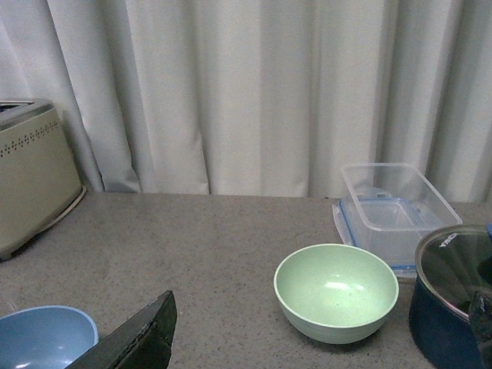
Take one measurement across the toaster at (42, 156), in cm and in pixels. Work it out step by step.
Actual size ~ 21.8 cm
Edges: (42, 99), (42, 230)
Size in the image = 230 - 99 = 131 px
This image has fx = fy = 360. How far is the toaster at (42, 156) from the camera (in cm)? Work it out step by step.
Distance from the camera = focal length * actual size / size in the image = 360 * 21.8 / 131 = 59.9 cm
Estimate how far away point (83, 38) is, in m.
0.54
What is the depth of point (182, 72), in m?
0.57
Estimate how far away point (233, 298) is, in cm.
45.4
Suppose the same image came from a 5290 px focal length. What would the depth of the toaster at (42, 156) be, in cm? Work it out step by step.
Distance from the camera = focal length * actual size / size in the image = 5290 * 21.8 / 131 = 880.3 cm
